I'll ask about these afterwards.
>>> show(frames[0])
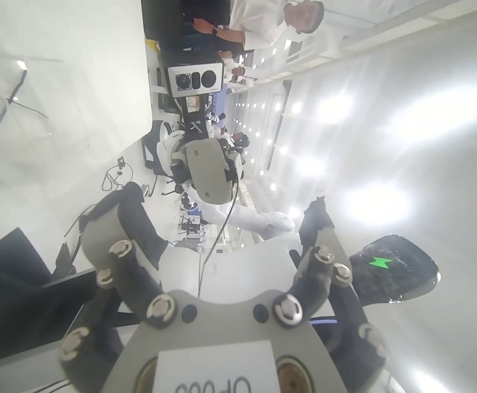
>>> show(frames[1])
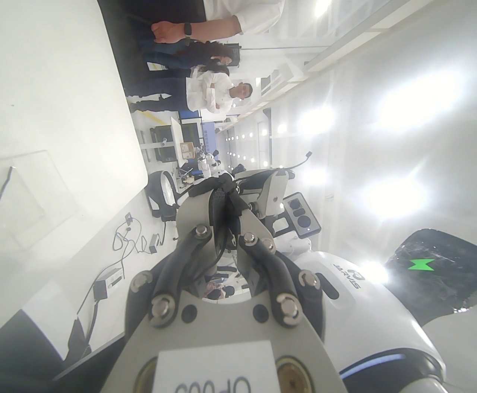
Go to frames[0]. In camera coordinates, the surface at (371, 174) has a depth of 3.389 m.
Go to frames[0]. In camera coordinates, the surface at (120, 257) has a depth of 0.075 m.
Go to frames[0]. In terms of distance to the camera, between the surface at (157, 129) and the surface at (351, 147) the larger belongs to the surface at (351, 147).
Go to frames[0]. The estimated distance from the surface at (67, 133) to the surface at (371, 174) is 4.443 m.
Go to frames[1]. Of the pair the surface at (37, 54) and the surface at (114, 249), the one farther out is the surface at (114, 249).
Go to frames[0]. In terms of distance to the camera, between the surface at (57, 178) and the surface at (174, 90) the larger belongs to the surface at (57, 178).
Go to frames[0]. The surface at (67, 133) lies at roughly 0.266 m from the camera.
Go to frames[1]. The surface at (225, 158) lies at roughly 6.314 m from the camera.
